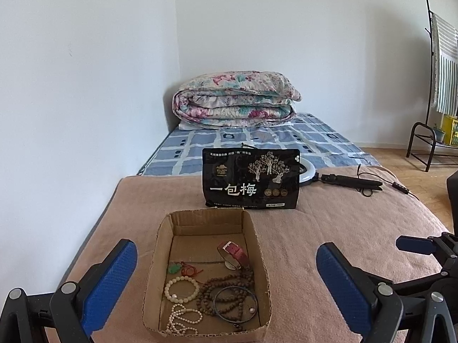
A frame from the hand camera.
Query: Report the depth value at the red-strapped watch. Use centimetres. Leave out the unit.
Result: 34.6
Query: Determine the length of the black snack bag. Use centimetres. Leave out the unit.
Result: 23.4
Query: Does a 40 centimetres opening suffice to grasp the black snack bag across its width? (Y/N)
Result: Y
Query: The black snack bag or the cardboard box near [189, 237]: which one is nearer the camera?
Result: cardboard box
